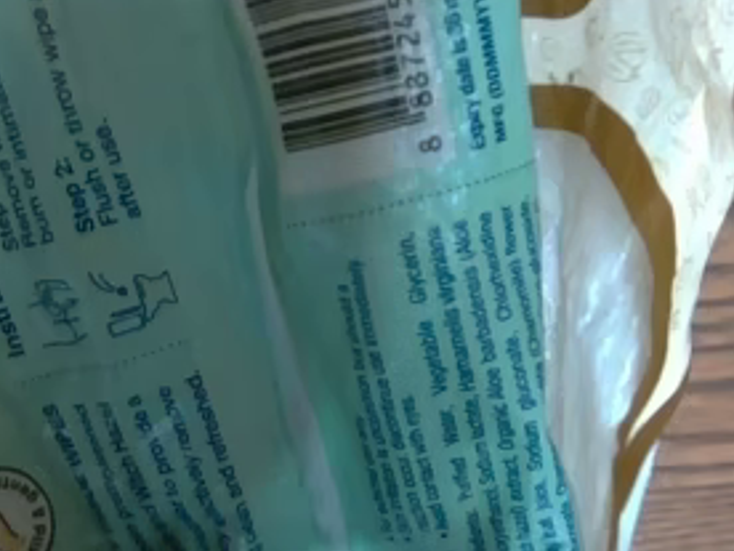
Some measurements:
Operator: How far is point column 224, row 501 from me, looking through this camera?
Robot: 84 mm
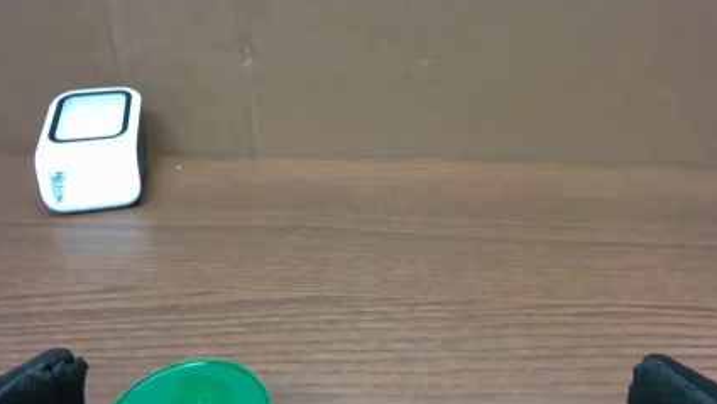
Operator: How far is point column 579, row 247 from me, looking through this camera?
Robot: 464 mm
